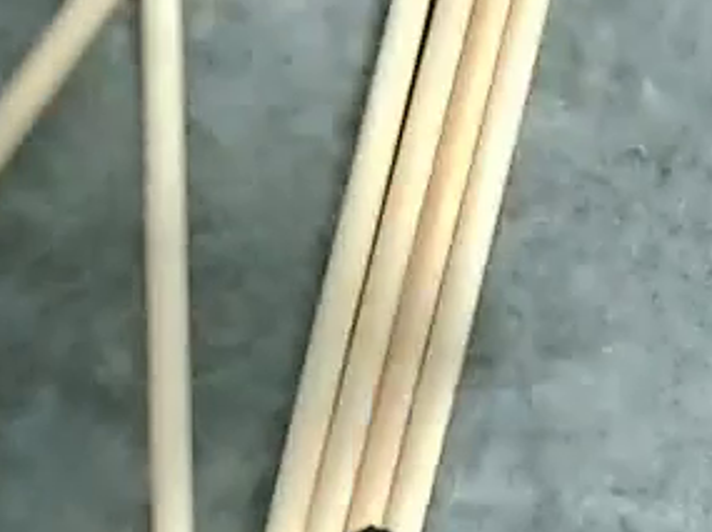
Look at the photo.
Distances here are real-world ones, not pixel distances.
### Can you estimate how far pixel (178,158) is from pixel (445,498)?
2.5 in

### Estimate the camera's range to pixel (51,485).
6.6 in

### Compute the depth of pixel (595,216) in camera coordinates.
6.6 in

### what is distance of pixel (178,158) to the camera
6.8 in

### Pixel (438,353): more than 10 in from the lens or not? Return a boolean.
False

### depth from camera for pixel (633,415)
6.4 in

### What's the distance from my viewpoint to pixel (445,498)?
6.4 in

